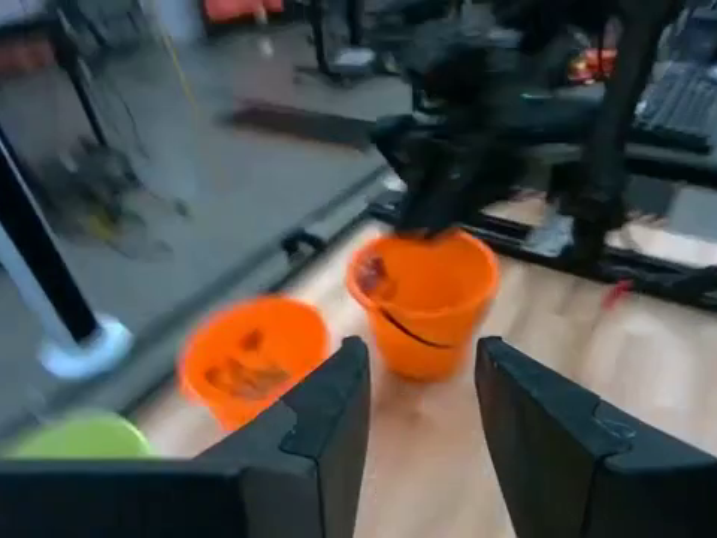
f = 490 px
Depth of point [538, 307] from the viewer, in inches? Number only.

26.1

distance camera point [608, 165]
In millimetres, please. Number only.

578

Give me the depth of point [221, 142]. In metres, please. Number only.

3.616

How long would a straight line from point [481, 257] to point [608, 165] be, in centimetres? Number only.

20.3

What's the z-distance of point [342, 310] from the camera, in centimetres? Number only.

69.1

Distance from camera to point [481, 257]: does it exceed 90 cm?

No.

